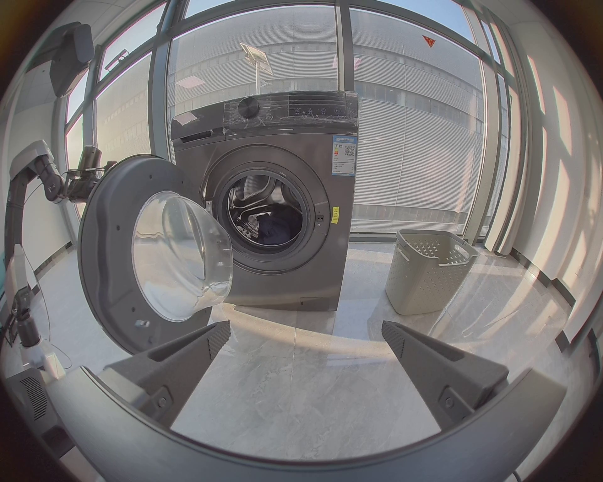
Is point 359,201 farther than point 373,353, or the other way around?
point 359,201

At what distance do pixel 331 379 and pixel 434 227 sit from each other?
5.107 ft

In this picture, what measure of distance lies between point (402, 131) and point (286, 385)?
61.31 inches

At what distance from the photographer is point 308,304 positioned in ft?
2.28

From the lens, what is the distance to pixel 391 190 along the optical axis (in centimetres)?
114.9

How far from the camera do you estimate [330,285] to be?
0.63 metres

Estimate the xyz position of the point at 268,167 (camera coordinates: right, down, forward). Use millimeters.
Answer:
(-103, -213, 443)

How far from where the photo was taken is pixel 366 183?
1.13m

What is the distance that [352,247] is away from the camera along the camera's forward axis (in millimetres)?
1259

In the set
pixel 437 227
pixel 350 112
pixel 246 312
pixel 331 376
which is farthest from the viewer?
pixel 437 227

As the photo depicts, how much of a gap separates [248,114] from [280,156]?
148mm

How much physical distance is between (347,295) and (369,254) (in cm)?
47.4

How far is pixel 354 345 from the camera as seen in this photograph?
0.57m

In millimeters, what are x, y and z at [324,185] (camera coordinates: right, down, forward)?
(60, -159, 456)

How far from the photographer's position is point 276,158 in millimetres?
430

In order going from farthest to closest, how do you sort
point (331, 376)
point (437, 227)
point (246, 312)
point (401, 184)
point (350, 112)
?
1. point (437, 227)
2. point (401, 184)
3. point (246, 312)
4. point (331, 376)
5. point (350, 112)

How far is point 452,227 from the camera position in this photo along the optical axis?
50.50 inches

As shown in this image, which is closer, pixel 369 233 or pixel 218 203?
pixel 218 203

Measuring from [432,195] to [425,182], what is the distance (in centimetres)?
14.8

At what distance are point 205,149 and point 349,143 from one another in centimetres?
42.3

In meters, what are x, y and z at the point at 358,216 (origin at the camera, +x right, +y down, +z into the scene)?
(0.442, -0.192, 1.279)

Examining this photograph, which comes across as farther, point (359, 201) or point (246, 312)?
point (359, 201)

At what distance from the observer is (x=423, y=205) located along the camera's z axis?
3.915ft
